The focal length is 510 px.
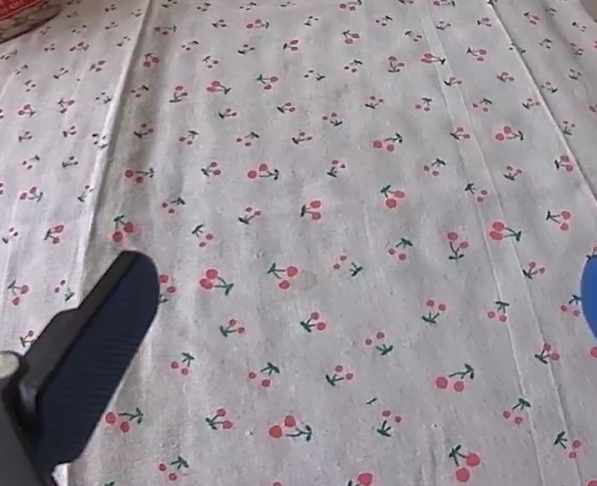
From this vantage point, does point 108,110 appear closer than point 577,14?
Yes

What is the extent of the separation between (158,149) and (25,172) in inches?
3.94

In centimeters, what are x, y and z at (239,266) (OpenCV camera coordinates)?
(-3.2, 1.3, 27.2)

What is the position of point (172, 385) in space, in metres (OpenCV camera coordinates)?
(-0.063, 0.072, 0.239)

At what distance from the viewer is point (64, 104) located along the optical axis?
0.34m

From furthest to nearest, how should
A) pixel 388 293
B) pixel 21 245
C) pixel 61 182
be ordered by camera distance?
pixel 61 182, pixel 21 245, pixel 388 293

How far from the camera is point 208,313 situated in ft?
0.85

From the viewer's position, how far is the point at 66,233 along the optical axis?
28.4 centimetres

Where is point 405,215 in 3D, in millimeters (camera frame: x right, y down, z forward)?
(59, -14, 277)

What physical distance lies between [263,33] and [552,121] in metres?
0.23

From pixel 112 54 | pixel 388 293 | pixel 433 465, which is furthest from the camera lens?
pixel 112 54

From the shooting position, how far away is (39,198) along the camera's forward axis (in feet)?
0.98

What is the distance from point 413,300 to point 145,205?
0.16 meters

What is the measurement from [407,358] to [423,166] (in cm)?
12.0

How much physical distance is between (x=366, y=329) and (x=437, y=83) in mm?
185

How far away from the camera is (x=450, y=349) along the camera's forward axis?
23.6 centimetres

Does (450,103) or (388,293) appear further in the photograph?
(450,103)

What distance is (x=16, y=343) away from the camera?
0.816 feet

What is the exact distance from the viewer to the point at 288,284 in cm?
26.4

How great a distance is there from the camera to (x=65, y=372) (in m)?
0.08

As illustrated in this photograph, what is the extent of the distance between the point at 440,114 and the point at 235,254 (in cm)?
16.0

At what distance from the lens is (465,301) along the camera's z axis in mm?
248

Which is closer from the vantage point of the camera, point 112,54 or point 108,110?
point 108,110
